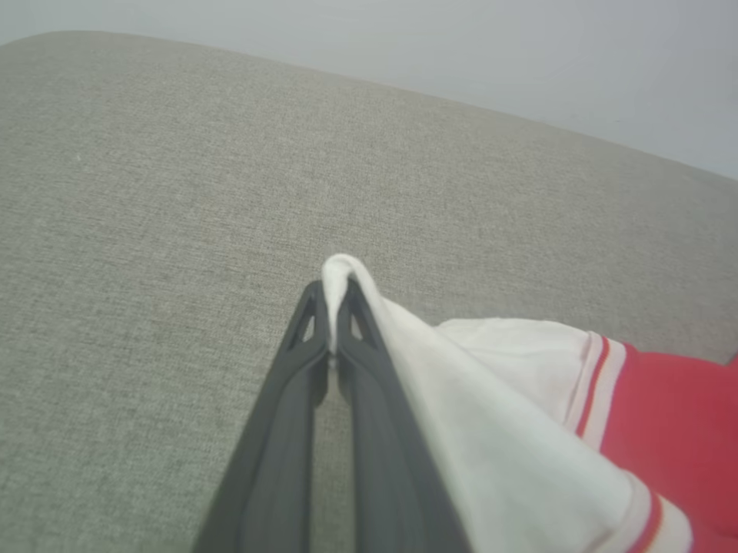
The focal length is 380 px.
Q1. Which one is closer up, point column 498, row 314 or the pale wall at column 548, row 69?
A1. Point column 498, row 314.

Q2. Pick the farther one: point column 723, row 270 or point column 321, row 64.
A2. Point column 321, row 64.

Q3. Which one is closer up, point column 150, row 257 or point column 733, row 346?
A3. Point column 150, row 257.

Q4. Which is nearer to the camera, would you say: point column 418, row 147 or point column 184, row 345?
A4. Point column 184, row 345.

